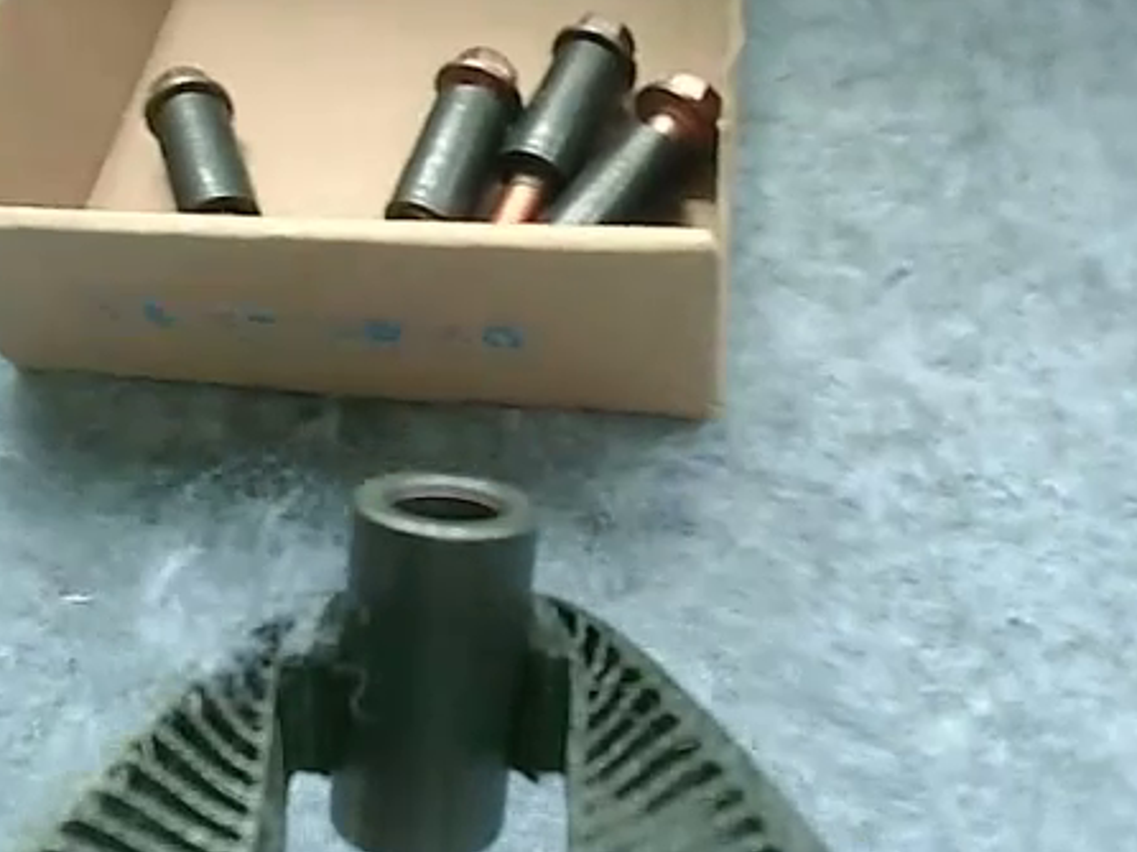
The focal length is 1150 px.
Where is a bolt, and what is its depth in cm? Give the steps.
Pixel: (187, 108)
Edge pixels: (165, 153), (236, 135)
Size in the image = √((236 - 165)² + (153 - 135)²) = 73 px
True size ≈ 1.6 cm
Depth = focal length × true size / size in the image = 1150 × 1.6 / 73 = 25.2 cm
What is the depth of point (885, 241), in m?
0.238
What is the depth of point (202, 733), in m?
0.098
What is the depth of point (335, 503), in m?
0.224
